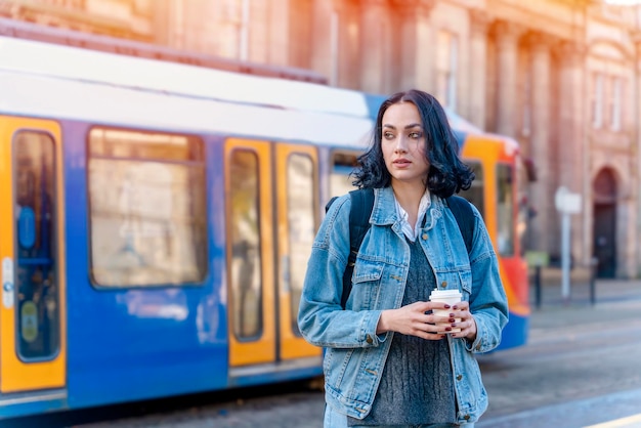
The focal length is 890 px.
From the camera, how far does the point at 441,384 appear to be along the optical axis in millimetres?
2715

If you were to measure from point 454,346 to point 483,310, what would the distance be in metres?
0.20

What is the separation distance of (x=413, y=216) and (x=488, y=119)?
28.1 m

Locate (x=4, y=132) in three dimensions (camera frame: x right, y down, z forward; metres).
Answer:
(-2.47, -0.64, 6.95)

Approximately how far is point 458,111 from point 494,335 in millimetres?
25123

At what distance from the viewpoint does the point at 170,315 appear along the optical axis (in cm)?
783

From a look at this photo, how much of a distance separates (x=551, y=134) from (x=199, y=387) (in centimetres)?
2709

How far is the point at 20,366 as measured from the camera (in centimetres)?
687

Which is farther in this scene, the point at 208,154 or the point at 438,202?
the point at 208,154

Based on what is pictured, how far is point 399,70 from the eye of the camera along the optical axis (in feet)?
85.3

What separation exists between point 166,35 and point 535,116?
16248 mm

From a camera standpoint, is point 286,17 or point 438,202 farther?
point 286,17

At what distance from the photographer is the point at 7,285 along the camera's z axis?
6.82 m

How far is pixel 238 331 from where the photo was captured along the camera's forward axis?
8.34 meters

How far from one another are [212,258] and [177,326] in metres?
0.73

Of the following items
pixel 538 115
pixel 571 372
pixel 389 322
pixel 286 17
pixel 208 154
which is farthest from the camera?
pixel 538 115

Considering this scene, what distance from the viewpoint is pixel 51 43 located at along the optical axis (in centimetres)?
762

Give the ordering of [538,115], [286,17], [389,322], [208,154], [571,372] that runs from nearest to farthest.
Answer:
[389,322], [208,154], [571,372], [286,17], [538,115]

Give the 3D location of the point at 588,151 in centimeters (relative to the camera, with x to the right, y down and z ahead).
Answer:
(1007, -237, 3344)

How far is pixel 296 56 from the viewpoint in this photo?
23.7 m

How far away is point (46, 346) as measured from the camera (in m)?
7.03

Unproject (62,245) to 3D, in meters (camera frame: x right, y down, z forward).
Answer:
(-2.09, 0.25, 7.20)

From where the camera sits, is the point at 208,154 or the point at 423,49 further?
the point at 423,49
